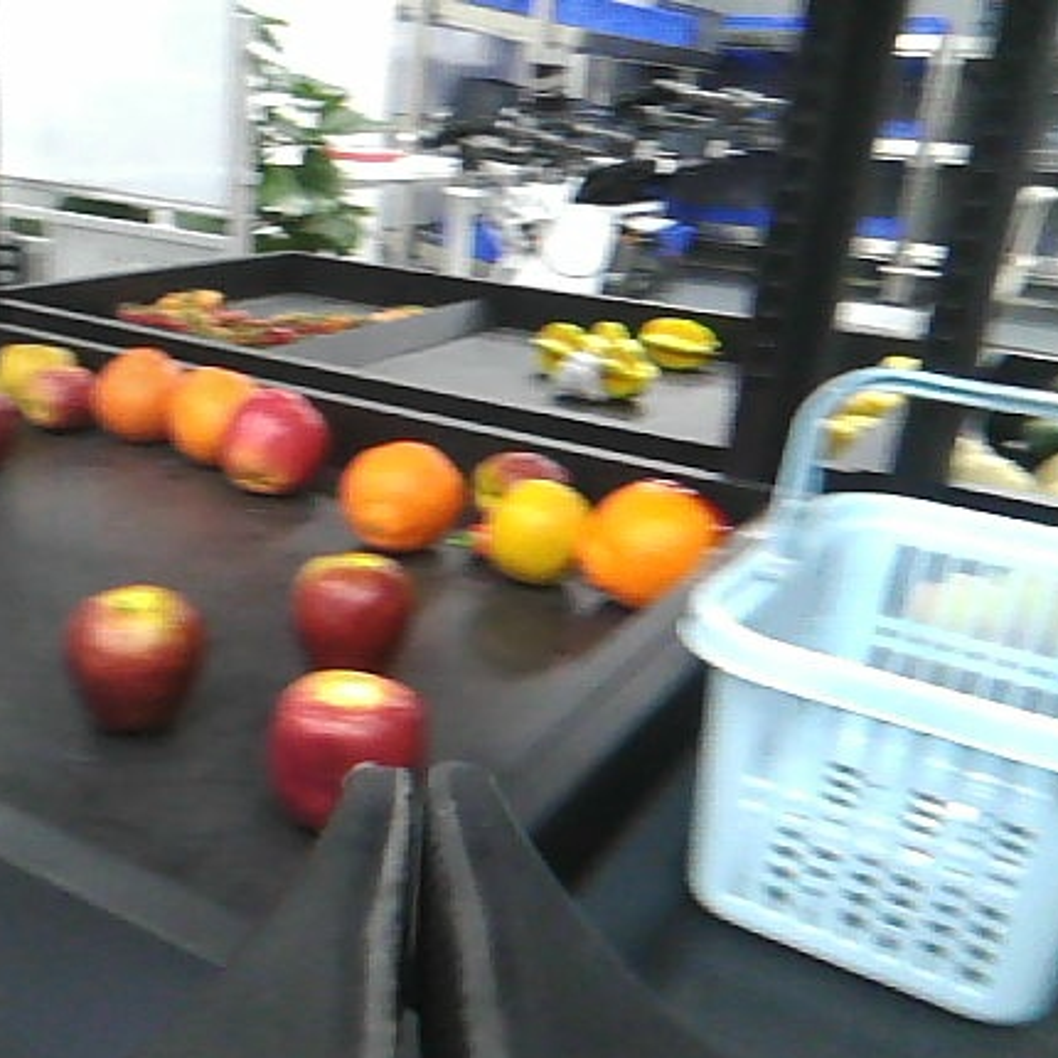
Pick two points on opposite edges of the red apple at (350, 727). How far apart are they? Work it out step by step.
Actual size: about 8.1 cm
Edge pixels: (272, 775), (411, 691)
Apparent size = sqrt((411 - 272)^2 + (775 - 691)^2) = 162 px
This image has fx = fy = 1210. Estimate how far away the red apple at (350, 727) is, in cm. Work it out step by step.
Distance from the camera = focal length * actual size / apparent size = 1210 * 8.1 / 162 = 60.5 cm
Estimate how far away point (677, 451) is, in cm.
114.7
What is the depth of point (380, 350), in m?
1.727
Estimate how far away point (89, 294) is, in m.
1.806
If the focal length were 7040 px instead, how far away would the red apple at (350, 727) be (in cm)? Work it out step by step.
Distance from the camera = focal length * actual size / apparent size = 7040 * 8.1 / 162 = 352.0 cm
